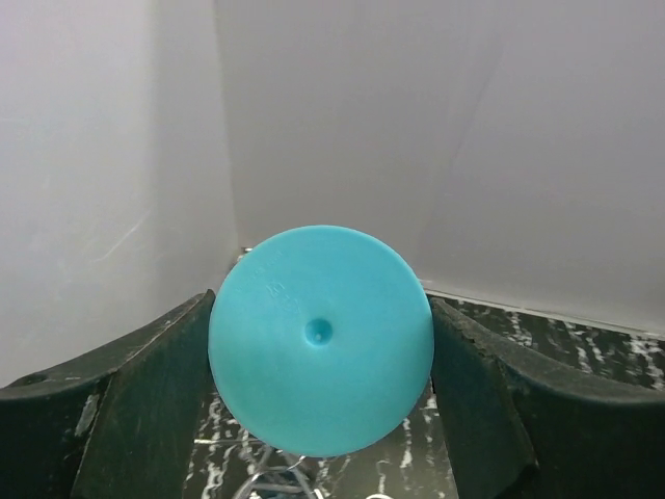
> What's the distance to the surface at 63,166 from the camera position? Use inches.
Somewhere near 14.6 in.
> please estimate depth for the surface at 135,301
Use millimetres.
539 mm from the camera.
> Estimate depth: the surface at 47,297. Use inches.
Looks like 15.0 in.
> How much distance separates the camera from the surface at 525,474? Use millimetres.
About 72 mm.
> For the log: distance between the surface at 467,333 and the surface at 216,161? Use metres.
It comes to 0.678 m.
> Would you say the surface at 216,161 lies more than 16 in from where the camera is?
yes
